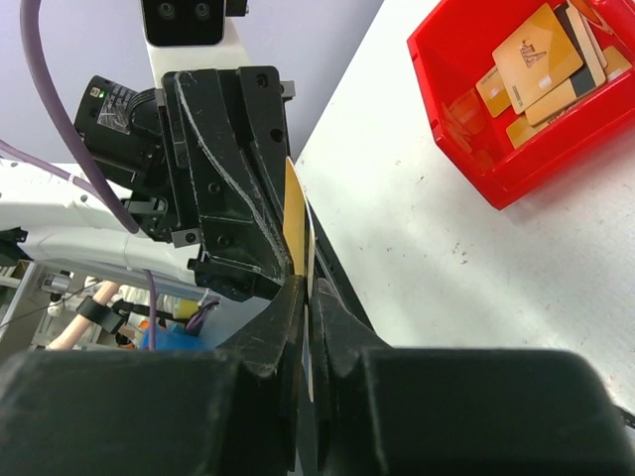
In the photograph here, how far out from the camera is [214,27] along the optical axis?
0.214 m

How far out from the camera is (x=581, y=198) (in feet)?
0.832

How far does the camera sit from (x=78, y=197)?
1.169ft

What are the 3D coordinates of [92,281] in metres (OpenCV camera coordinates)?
(-0.529, 0.106, 0.920)

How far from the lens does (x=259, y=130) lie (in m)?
0.200

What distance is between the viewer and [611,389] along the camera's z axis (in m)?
0.208

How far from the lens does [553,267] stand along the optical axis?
0.256m

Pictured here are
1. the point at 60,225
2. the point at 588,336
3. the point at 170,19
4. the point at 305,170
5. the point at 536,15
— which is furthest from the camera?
the point at 305,170

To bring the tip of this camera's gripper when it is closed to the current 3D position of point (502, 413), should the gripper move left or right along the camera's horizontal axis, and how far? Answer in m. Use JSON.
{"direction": "right", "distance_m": 0.018}

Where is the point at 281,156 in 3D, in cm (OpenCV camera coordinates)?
(-1.7, -4.1, 19.7)

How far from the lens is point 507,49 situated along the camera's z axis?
337 mm

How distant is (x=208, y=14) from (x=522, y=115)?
24.6 centimetres

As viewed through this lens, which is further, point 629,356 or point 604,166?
point 604,166

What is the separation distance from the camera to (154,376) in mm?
32

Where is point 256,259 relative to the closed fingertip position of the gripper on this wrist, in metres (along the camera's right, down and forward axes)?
(-0.025, -0.008, 0.039)

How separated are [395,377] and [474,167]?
0.871ft

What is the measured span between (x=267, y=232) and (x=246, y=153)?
2.30 inches

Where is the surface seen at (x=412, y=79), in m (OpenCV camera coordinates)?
(0.118, -0.191, 0.474)

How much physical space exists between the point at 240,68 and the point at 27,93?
58.4 cm

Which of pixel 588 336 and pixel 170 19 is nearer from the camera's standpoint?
pixel 170 19

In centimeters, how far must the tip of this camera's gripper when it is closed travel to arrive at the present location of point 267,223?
3.9

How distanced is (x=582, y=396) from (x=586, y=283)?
249mm

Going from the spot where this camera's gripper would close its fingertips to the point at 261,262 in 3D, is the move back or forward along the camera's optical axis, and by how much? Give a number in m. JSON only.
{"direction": "forward", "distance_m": 0.035}

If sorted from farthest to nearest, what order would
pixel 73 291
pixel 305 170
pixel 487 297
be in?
pixel 73 291 > pixel 305 170 > pixel 487 297

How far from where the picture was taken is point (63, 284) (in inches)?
35.57

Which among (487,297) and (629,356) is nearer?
(629,356)

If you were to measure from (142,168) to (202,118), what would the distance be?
112mm
